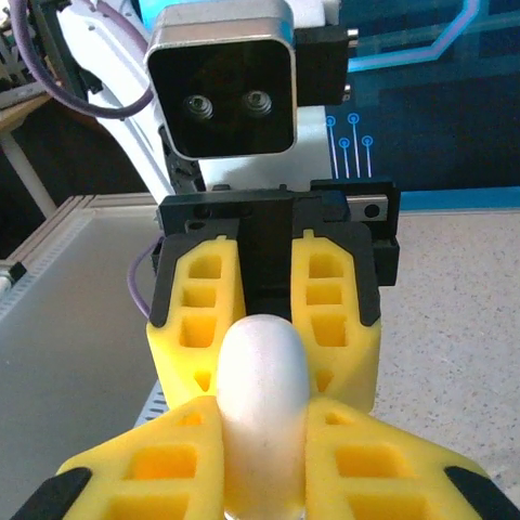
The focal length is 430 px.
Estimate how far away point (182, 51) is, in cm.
11.3
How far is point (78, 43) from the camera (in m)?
0.364
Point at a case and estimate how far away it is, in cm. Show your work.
Pixel: (260, 402)
Edge pixels: (222, 417), (306, 417)
Size in pixels = 306 − 222 = 84 px
Real size ≈ 1.6 cm
Depth = focal length × real size ÷ size in pixels = 430 × 1.6 ÷ 84 = 8.2 cm
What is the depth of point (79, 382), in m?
0.546
